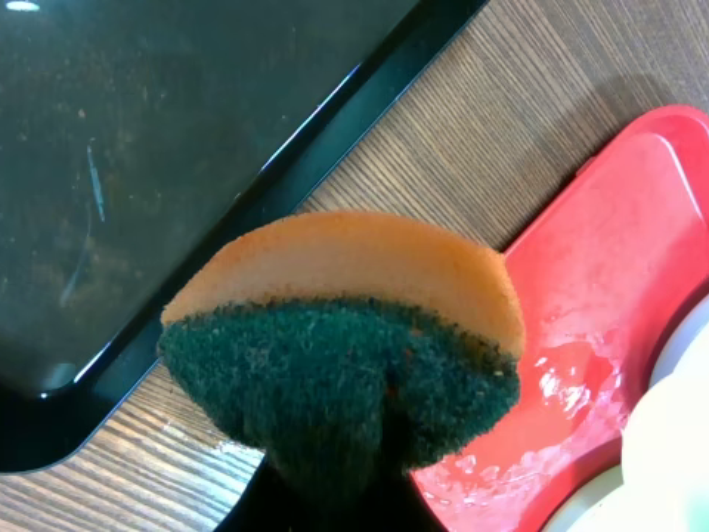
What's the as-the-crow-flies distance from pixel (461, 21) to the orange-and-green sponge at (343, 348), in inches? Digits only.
6
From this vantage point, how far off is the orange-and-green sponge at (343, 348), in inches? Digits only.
3
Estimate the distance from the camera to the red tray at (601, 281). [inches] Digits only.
11
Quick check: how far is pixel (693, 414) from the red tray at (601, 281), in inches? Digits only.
6
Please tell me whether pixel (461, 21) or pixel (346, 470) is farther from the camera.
pixel (461, 21)
